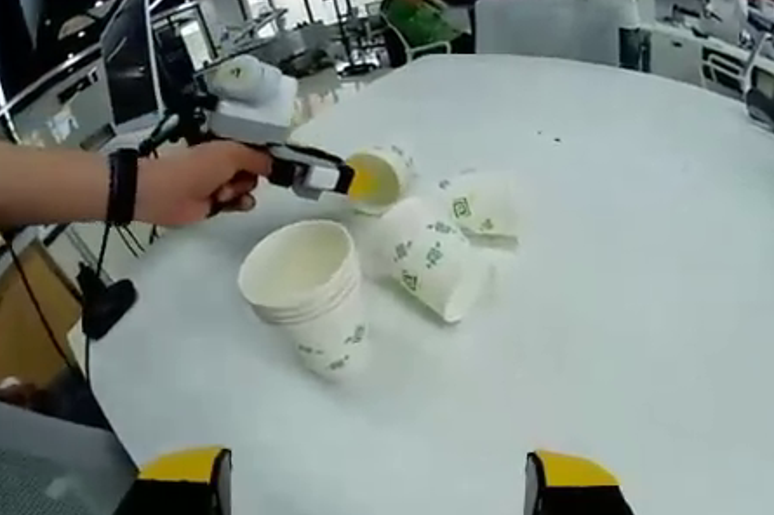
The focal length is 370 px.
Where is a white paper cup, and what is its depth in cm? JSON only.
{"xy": [480, 200], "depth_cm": 30.2}
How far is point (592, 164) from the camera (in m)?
0.395
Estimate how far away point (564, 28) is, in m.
0.747
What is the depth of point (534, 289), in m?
0.283
